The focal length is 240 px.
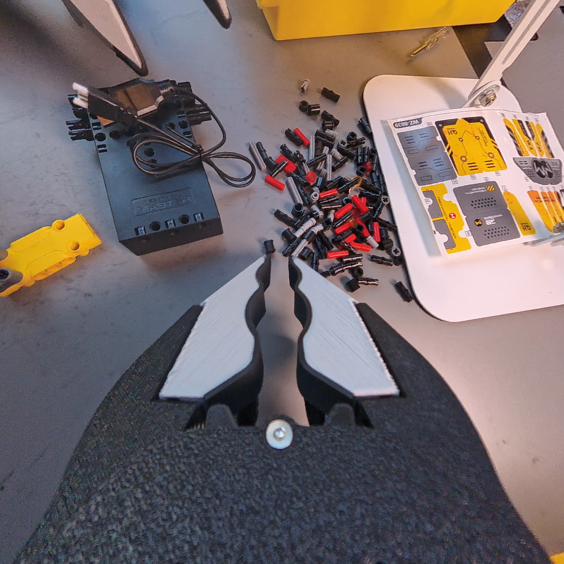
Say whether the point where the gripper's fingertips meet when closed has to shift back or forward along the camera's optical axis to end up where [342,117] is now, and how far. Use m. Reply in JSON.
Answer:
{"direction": "forward", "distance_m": 0.052}

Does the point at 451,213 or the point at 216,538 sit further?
the point at 451,213

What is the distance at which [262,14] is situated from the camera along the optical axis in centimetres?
21.6

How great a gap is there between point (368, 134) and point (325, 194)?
0.248 ft

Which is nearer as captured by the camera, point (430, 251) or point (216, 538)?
point (216, 538)

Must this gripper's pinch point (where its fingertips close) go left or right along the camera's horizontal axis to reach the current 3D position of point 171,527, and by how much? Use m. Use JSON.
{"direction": "left", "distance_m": 0.019}

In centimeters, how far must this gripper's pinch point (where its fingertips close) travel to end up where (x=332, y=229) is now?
5.3

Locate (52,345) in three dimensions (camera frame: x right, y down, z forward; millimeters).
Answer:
(-131, 36, 135)

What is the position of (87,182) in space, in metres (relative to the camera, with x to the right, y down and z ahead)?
(-0.130, -0.066, 0.158)

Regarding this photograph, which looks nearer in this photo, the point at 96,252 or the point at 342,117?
the point at 96,252

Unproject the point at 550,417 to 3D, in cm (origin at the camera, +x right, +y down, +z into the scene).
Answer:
(19.4, 9.8, 17.1)

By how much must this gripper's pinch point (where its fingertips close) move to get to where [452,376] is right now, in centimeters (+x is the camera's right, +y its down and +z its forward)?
(12.1, 8.1, 1.5)

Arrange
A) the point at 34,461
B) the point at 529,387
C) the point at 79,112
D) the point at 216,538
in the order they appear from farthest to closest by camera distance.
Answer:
the point at 529,387 → the point at 79,112 → the point at 34,461 → the point at 216,538

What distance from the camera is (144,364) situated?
0.233 ft

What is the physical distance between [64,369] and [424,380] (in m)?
0.18

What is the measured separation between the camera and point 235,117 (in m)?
0.19

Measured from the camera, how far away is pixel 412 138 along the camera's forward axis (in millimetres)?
200

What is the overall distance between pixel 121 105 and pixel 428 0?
0.961ft

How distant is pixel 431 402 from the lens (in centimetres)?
6.2

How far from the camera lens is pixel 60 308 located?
0.458 feet

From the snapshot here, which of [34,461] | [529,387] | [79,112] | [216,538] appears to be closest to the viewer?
[216,538]

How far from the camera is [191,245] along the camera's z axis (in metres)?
0.16

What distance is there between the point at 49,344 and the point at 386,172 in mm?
259

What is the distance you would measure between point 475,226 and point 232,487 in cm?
22.8

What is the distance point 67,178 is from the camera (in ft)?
0.52

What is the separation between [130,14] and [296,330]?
28.7 centimetres

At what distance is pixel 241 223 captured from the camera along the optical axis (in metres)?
0.17
